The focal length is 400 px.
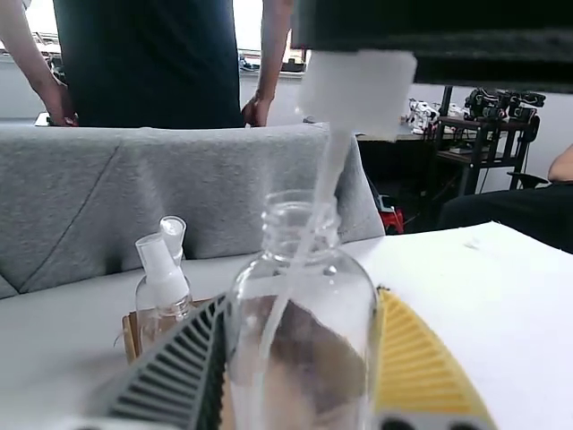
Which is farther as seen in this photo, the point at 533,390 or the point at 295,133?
the point at 295,133

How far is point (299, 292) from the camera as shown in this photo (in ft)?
0.34

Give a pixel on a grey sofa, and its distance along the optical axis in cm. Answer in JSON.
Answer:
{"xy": [108, 206], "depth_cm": 43.1}

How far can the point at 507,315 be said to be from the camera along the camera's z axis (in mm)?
453

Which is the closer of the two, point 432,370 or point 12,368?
point 432,370

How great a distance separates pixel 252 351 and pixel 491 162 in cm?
189.6

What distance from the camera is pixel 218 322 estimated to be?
10.9cm

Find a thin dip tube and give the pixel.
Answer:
(324, 192)

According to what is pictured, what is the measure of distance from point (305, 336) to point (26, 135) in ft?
1.31

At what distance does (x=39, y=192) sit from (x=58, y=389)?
0.19 meters

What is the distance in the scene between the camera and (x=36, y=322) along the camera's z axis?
1.352ft

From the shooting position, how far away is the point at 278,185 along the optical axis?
51.0 cm

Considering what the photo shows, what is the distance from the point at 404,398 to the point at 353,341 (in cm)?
2.5

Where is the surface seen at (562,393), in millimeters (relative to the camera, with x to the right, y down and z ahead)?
(234, 151, 342)

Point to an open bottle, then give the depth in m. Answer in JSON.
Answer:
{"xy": [300, 270], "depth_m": 0.104}

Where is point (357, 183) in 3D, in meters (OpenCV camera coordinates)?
(0.098, -0.046, 0.569)

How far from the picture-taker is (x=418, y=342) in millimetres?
95

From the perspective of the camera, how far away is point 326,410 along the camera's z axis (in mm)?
104

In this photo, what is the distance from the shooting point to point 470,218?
1332mm
